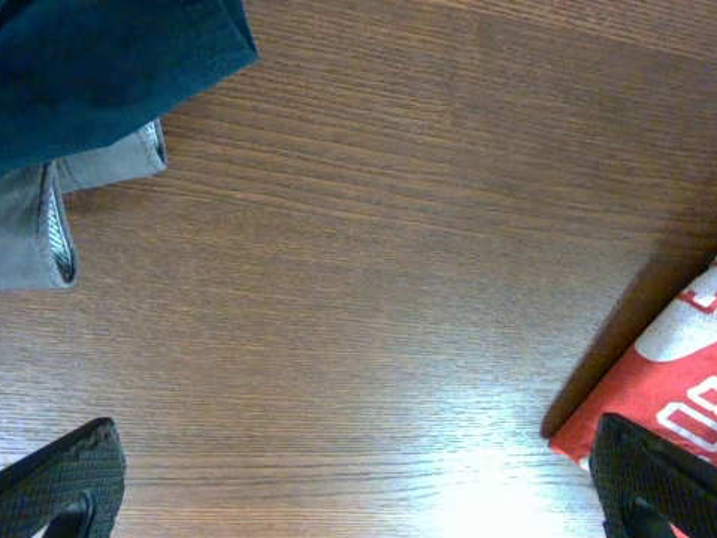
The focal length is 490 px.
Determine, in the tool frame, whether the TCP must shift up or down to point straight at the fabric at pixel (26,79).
up
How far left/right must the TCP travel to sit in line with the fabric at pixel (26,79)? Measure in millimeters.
left: 103
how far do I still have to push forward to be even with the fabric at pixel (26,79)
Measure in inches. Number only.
3.5
